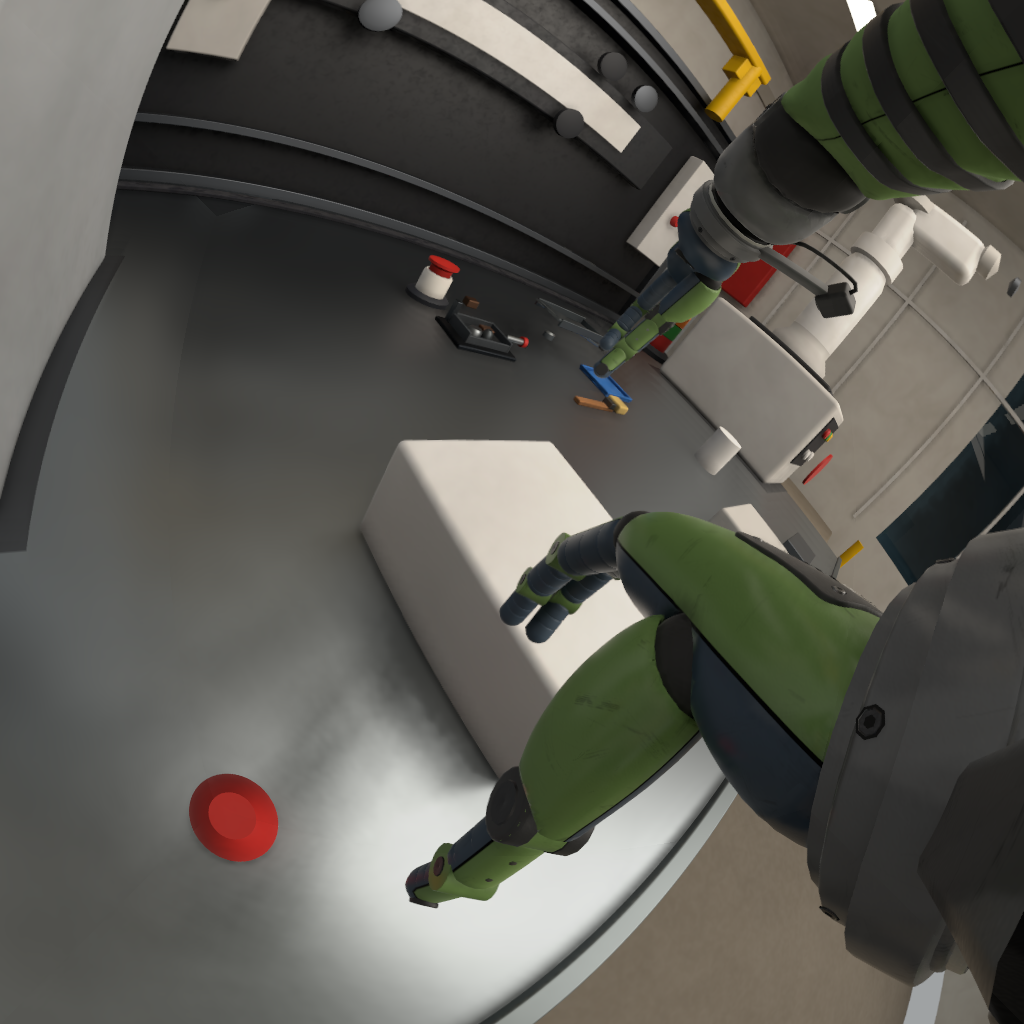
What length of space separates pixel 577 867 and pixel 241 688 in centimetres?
33.1

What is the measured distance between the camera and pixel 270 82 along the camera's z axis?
77.6 cm

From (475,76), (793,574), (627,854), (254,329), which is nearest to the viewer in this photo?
(793,574)

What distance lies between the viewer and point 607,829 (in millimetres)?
348

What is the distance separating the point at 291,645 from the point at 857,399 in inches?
168.71

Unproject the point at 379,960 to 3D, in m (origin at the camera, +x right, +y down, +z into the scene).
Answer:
(-0.093, 0.316, 0.181)

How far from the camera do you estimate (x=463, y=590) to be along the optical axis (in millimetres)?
335

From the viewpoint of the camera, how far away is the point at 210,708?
0.252 meters

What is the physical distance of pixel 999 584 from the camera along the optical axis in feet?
0.080

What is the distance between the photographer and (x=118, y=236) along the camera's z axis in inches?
20.95

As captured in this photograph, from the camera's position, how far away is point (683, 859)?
13.31 inches

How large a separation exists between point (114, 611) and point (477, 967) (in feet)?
1.315

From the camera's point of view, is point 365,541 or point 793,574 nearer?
point 793,574

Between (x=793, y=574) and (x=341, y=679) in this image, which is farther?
(x=341, y=679)

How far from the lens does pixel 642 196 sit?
190.0cm

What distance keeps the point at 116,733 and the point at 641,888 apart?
47.2 centimetres

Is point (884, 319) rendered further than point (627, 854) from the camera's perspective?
Yes

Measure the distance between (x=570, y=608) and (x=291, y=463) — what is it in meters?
0.386

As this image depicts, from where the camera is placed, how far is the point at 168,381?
0.418 meters

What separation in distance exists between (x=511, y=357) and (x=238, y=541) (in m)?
0.811

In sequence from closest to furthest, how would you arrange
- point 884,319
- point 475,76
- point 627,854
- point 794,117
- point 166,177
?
point 794,117 < point 627,854 < point 166,177 < point 475,76 < point 884,319

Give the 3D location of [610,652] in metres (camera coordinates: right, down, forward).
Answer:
(0.019, 0.027, 0.081)

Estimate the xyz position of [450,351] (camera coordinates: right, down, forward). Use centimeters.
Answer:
(-13.1, -34.2, 88.4)
